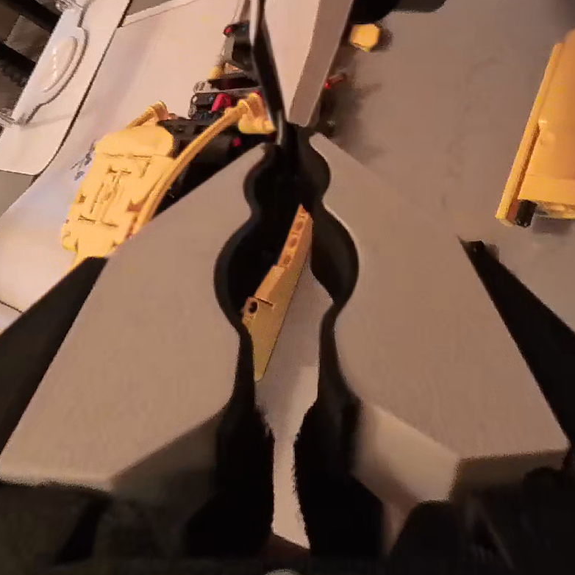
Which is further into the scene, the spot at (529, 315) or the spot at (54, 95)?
It's the spot at (54, 95).
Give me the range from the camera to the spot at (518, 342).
The spot at (518, 342) sits about 82 mm away.
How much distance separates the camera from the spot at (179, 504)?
It's 74 mm away.
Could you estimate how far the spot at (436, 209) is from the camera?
It's roughly 220 mm from the lens.
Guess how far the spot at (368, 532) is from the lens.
It's 202 mm away.
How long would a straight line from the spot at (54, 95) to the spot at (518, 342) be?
Close to 554 mm.
